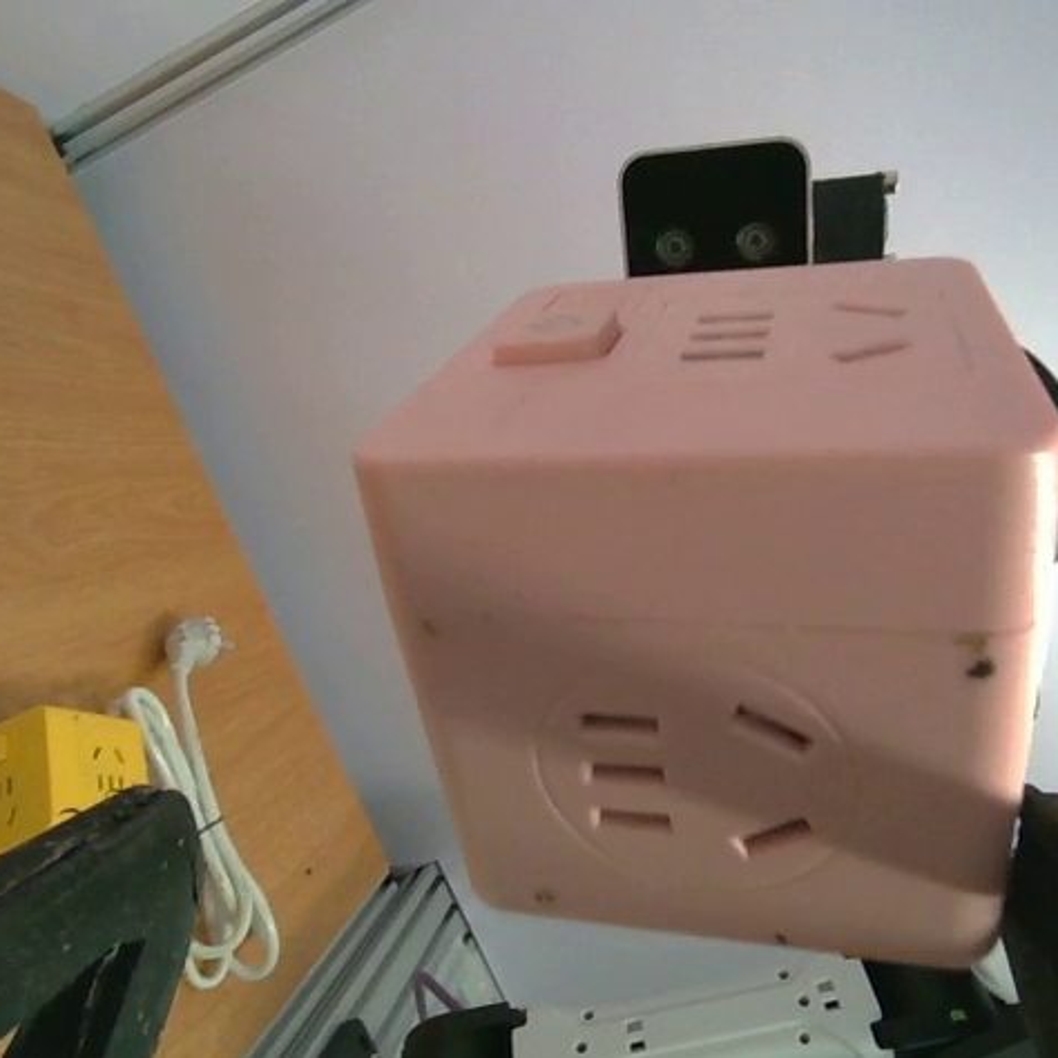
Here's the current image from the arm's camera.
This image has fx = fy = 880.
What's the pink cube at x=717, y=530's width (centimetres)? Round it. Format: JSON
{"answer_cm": 6}

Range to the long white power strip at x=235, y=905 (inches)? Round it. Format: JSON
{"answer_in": 20}

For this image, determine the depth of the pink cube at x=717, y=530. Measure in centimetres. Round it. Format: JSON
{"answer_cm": 7}

